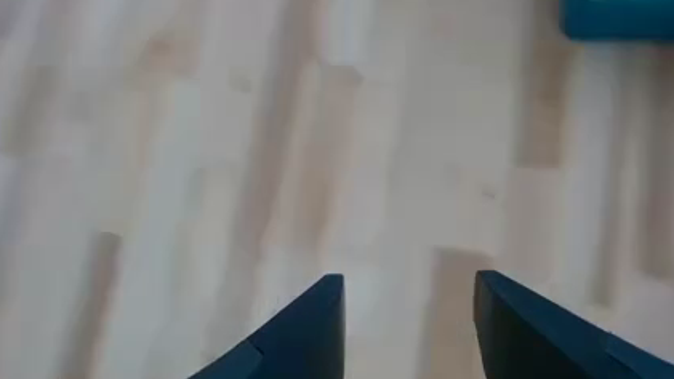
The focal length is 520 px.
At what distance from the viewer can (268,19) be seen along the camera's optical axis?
0.48 metres

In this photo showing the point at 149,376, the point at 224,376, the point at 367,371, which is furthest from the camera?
the point at 149,376

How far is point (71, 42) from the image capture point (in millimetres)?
514

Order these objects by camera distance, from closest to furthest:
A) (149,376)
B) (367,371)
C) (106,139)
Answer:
(367,371) < (149,376) < (106,139)

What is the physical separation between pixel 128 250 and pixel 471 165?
29.9 centimetres

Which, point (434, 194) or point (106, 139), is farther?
point (106, 139)

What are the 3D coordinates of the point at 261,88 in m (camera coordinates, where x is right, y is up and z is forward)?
(-0.066, 0.089, 0.465)

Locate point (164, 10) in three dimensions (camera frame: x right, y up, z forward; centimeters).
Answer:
(-16.4, 17.0, 50.3)

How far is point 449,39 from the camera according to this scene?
0.44m

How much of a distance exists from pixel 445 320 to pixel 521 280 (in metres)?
0.07

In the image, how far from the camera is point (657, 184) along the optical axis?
0.38m

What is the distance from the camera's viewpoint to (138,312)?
43.8 centimetres

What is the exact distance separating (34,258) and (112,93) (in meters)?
0.16

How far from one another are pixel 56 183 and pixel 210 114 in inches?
6.14

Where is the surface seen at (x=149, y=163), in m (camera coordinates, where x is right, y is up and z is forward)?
(-0.166, 0.023, 0.468)

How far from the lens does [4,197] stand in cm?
48.8

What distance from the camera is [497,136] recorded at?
1.363 ft

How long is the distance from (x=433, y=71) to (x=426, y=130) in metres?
0.05

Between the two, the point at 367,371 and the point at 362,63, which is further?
the point at 362,63

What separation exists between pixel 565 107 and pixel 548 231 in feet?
0.33

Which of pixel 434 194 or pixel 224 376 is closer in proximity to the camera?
pixel 224 376

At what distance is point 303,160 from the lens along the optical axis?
17.41 inches

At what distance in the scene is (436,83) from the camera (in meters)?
0.44
